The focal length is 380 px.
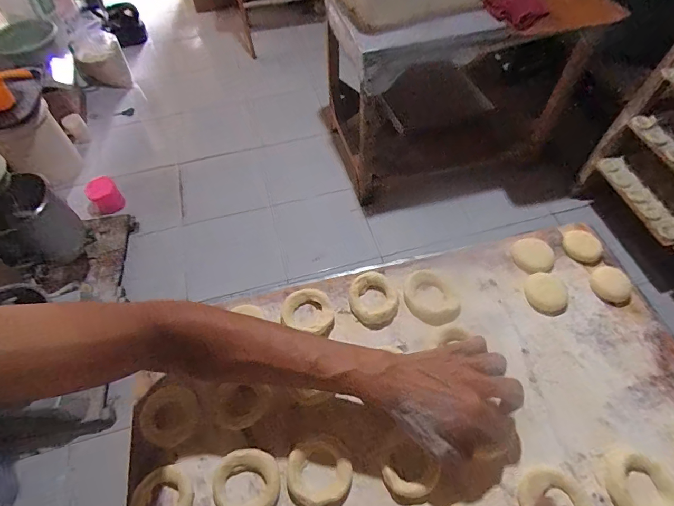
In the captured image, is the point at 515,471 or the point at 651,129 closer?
the point at 515,471

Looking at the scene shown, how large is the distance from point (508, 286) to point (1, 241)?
57.89 inches

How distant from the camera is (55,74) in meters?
1.714

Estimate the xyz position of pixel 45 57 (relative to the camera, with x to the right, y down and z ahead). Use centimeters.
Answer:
(-127.7, -85.5, 166.3)

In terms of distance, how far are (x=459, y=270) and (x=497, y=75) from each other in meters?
1.242

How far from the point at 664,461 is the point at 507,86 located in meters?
1.425

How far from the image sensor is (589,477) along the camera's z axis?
14.63 inches

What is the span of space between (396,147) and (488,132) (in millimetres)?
393

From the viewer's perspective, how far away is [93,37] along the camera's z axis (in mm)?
1736

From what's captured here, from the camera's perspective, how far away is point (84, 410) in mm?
1174

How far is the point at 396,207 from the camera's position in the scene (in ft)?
5.767

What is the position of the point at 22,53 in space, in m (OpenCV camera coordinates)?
(-1.355, -0.859, 1.634)

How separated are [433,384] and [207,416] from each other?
24.1 cm

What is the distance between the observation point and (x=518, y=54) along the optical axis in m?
1.376

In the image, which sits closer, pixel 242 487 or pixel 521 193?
pixel 242 487

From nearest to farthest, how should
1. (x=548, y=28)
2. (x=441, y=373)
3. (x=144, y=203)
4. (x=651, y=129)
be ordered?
(x=441, y=373), (x=548, y=28), (x=651, y=129), (x=144, y=203)

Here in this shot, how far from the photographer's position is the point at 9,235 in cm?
120.1

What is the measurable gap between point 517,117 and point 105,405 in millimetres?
1864

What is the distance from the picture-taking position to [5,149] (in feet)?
4.427

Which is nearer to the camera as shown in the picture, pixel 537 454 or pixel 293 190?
pixel 537 454

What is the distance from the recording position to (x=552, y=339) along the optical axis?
1.455 feet

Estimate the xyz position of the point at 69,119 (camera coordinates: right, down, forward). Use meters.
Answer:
(-1.191, -0.594, 1.689)

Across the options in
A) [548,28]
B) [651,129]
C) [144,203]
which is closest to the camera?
[548,28]
